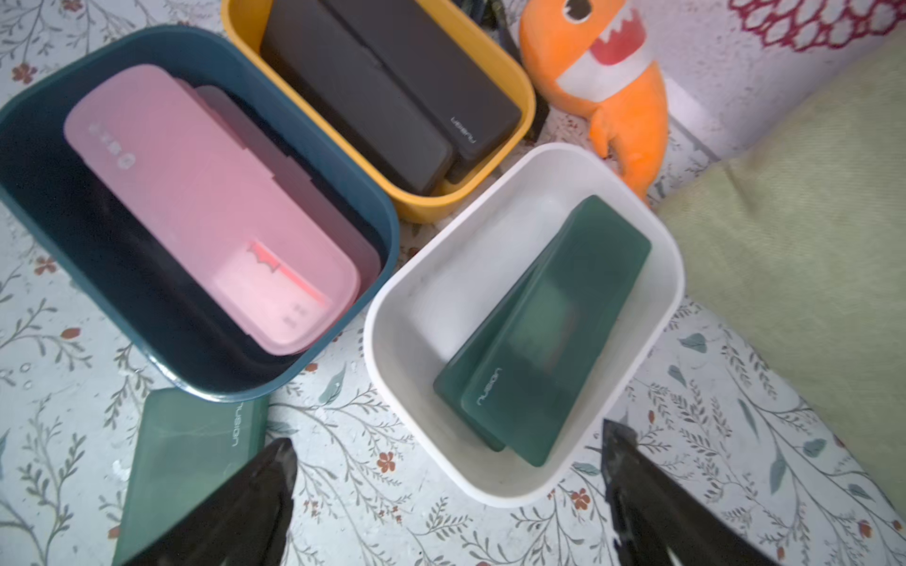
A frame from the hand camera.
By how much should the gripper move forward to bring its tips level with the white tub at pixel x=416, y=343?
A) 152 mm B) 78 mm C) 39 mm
A) 152 mm
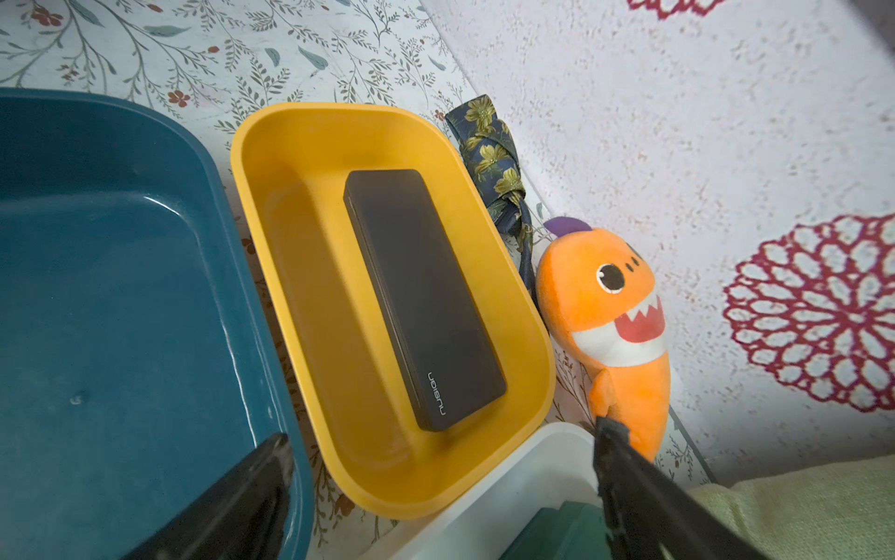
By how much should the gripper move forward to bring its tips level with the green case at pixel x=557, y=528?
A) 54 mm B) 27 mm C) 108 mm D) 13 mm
A) 54 mm
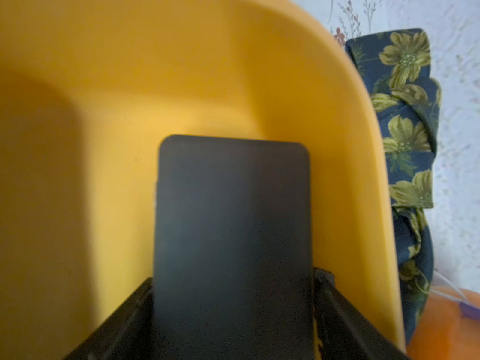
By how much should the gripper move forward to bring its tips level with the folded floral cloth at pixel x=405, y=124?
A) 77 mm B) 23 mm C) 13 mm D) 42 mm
A) 77 mm
